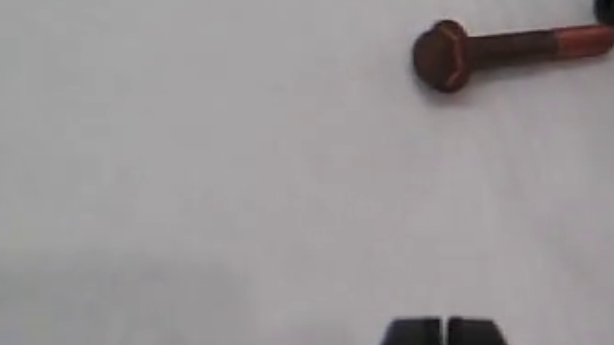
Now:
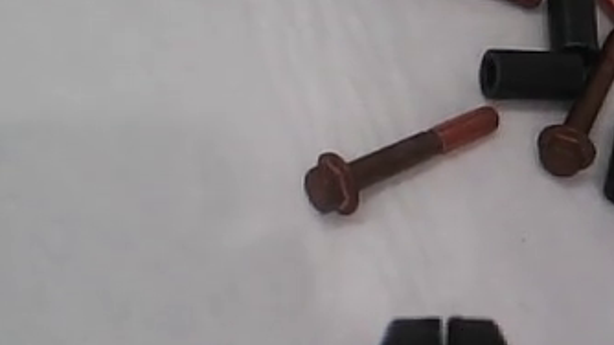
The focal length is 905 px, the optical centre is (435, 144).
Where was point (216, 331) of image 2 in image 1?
[307, 167]
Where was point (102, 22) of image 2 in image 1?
out of view
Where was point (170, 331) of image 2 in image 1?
[258, 156]
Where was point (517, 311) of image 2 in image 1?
out of view
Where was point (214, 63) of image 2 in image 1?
out of view
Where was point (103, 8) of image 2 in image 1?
out of view
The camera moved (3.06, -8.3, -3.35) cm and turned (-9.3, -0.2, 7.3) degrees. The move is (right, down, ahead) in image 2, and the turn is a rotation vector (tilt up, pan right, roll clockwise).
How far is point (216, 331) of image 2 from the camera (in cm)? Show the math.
Match in image 1: (307, 167)
Lens distortion: small
With the camera's turn undone = (307, 167) rotated by (9.3, 0.2, -7.3) degrees = (304, 36)
Parallax in y = 36 - 331 = -295 px
Pixels from centre = 36 - 144 = -108 px
Depth = (focal length * move down - pixels from centre * move ahead) / parallax = (905 * (-8.3) - (-108) * (-3.35)) / (-295) = (-7511.5 - 361.8) / (-295) = -7873.3 / (-295) = 26.7 cm
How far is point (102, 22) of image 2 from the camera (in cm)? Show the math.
Match in image 1: out of view, so can't triangulate
Depth by eye: about 31.7 cm
